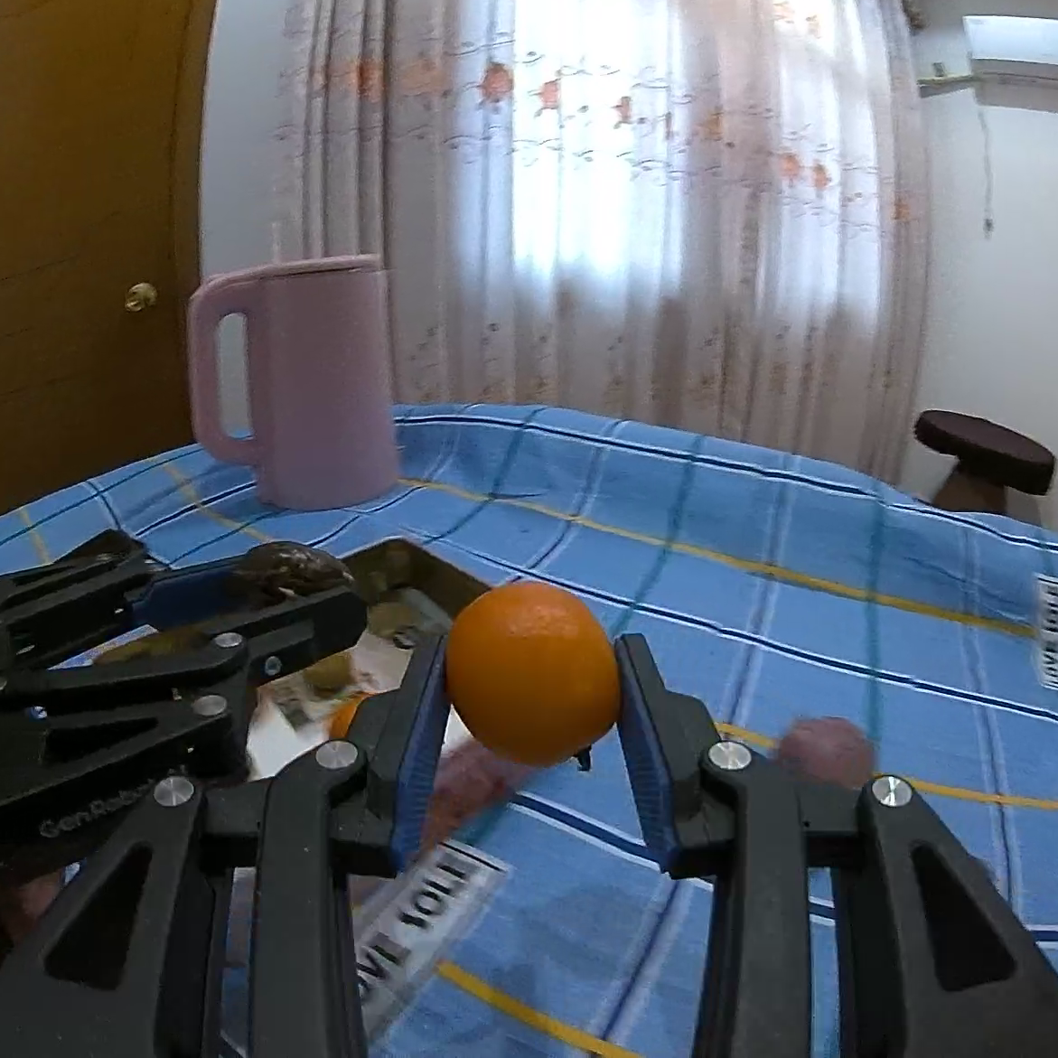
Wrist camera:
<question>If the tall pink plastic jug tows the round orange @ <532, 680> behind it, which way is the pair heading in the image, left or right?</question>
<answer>left</answer>
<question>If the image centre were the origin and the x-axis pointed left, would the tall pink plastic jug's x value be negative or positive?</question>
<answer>positive</answer>
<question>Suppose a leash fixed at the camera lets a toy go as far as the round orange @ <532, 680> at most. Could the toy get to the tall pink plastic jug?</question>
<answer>no</answer>
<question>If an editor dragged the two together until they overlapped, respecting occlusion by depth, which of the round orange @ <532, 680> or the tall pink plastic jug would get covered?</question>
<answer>the tall pink plastic jug</answer>
